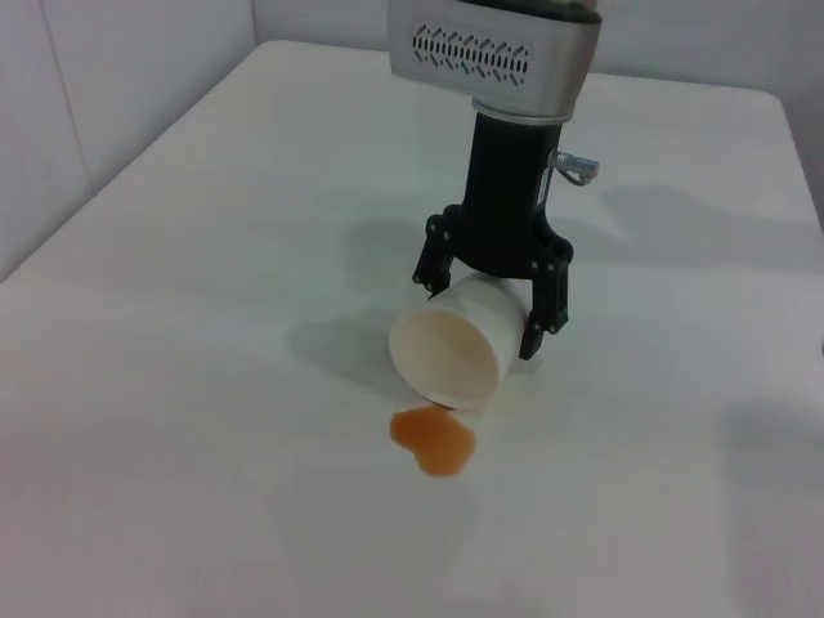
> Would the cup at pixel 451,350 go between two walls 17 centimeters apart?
Yes.
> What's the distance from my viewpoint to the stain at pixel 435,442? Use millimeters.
The stain at pixel 435,442 sits about 463 millimeters away.
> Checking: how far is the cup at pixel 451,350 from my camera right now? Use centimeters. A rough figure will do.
About 46 centimeters from the camera.
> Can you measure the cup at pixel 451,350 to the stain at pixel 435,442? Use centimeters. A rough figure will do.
Roughly 5 centimeters in a straight line.
